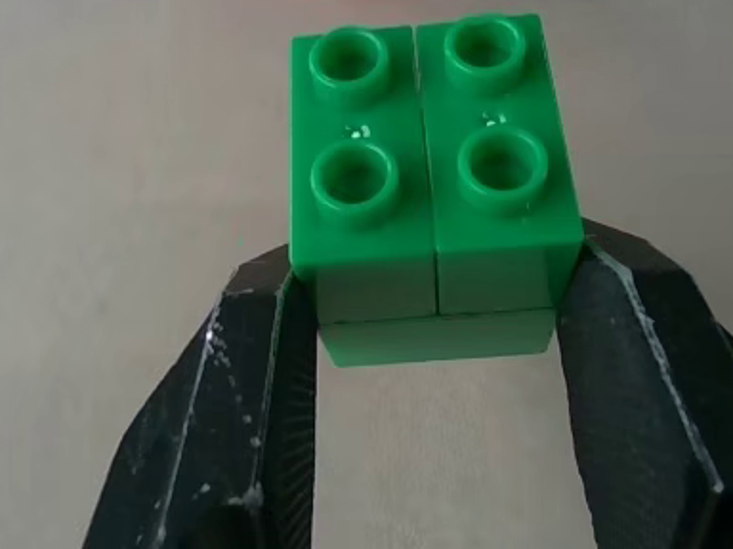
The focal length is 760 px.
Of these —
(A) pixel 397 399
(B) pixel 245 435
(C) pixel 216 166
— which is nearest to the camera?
(B) pixel 245 435

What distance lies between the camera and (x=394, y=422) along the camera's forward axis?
0.111 meters

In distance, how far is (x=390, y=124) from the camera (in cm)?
9.1

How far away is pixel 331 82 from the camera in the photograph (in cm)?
9.0

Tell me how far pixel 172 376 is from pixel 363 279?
26mm

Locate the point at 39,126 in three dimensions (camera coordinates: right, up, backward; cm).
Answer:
(-6.6, 3.0, -14.8)

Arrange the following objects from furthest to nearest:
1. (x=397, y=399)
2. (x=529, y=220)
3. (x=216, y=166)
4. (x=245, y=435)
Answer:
(x=216, y=166) > (x=397, y=399) > (x=529, y=220) > (x=245, y=435)

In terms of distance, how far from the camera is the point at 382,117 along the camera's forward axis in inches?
3.60

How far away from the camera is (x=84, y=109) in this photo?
15.1cm

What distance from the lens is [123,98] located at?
15.2 centimetres

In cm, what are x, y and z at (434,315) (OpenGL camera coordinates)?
(0.9, -0.5, -10.0)

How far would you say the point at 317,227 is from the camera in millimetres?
87

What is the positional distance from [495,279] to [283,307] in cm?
2.7

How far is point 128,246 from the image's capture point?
0.446 feet

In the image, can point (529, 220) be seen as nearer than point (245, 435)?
No

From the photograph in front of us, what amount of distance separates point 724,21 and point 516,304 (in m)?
0.121

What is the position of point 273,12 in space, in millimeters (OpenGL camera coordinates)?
(-21, 59, -165)

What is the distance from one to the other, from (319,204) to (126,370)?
5.7cm

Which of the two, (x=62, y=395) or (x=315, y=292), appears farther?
(x=62, y=395)

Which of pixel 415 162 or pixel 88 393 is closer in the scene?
pixel 415 162

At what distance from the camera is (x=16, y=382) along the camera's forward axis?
0.413 ft

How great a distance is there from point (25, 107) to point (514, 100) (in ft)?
0.349

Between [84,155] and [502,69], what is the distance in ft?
0.301
